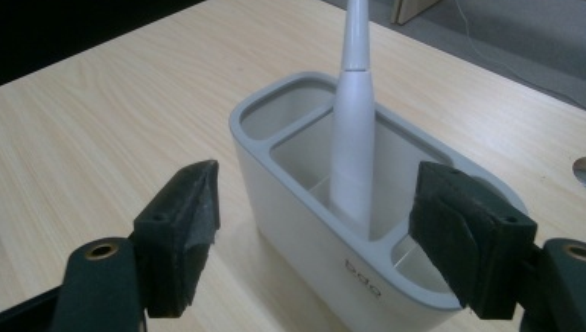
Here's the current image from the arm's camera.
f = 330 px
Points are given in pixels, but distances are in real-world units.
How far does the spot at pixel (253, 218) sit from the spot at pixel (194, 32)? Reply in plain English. Around 31.2 cm, point to point.
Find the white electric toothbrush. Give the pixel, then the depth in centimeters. (353, 130), 17.8 cm
